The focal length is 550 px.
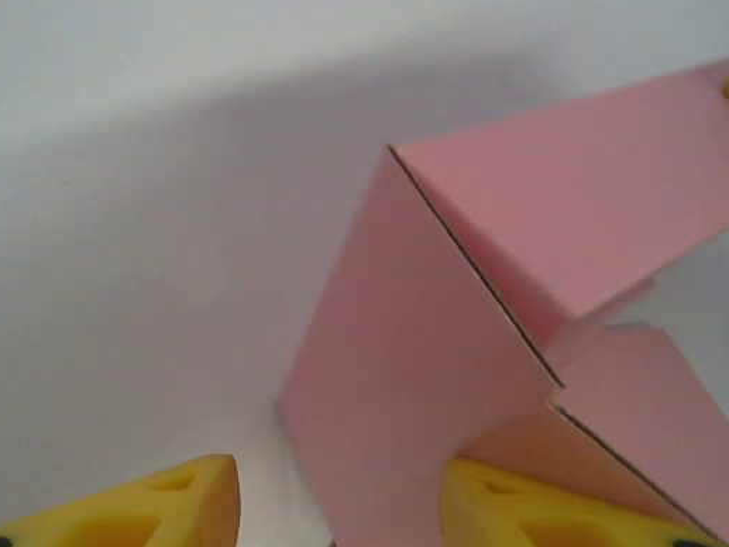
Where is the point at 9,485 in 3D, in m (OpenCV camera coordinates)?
(-0.087, 0.052, 0.129)

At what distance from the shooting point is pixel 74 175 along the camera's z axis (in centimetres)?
16.6

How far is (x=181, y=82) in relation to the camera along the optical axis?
7.81 inches

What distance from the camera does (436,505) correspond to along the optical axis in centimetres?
10.6

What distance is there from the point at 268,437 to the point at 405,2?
0.752 ft

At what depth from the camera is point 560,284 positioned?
81 mm

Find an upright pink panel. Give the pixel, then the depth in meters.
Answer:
[416,392], 0.100 meters

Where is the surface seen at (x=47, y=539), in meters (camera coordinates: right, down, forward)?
(-0.037, 0.031, 0.062)

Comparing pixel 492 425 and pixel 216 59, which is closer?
pixel 492 425

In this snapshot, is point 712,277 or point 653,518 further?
point 712,277

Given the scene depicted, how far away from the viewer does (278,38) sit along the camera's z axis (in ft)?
0.757

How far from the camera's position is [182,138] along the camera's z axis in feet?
0.623

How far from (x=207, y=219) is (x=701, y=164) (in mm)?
140

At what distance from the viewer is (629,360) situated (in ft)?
0.824

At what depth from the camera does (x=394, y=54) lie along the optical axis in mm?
265

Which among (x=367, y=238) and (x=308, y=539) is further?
(x=308, y=539)

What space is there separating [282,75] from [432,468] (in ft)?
0.573

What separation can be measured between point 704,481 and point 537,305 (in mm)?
218
